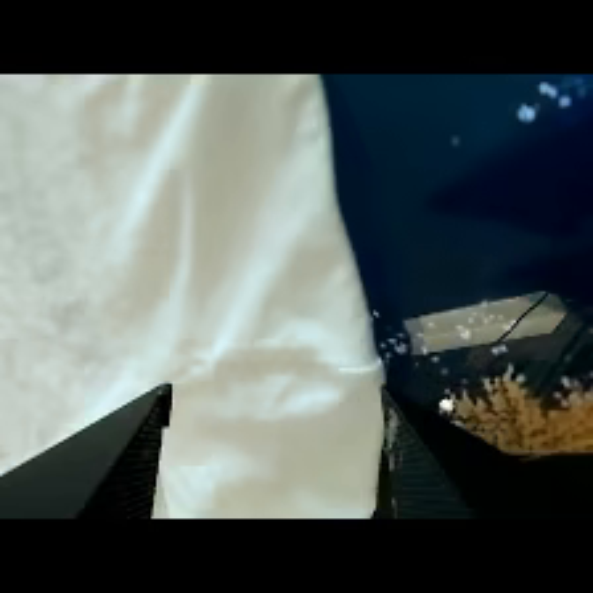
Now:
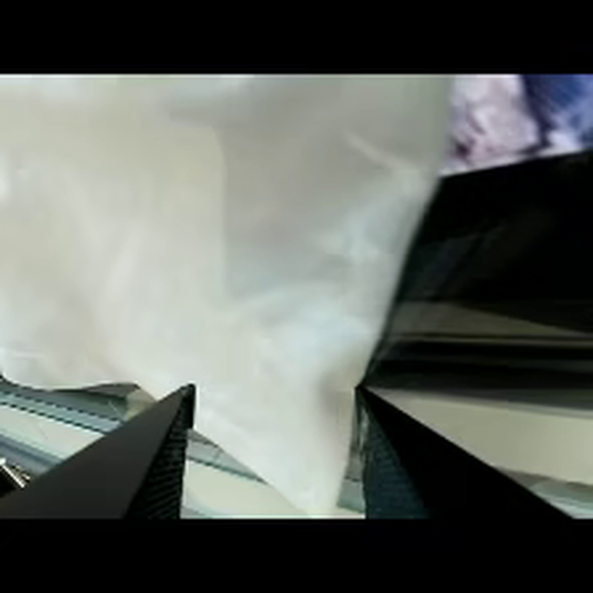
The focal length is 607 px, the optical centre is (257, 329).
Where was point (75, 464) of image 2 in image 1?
on the gripper
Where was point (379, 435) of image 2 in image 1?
on the gripper
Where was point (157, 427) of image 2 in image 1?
on the gripper
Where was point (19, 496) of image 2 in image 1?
on the gripper
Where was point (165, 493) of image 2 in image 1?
on the gripper
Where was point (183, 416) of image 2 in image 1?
on the gripper
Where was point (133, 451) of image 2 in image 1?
on the gripper
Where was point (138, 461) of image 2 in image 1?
on the gripper
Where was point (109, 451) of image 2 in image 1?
on the gripper
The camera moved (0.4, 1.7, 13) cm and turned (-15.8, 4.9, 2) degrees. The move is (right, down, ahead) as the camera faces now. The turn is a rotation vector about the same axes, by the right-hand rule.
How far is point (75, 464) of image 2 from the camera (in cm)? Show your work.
In image 1: it moves with the camera, so can't triangulate
Depth ≈ 11.6 cm
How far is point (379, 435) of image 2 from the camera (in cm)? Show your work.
In image 1: it moves with the camera, so can't triangulate
Depth ≈ 13.8 cm
